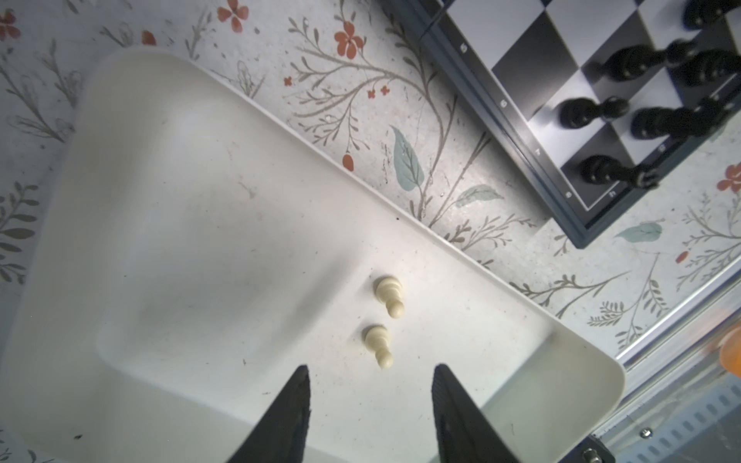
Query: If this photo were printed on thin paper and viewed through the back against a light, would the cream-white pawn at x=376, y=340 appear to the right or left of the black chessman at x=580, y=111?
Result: right
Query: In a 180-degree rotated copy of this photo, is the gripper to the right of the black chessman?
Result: yes
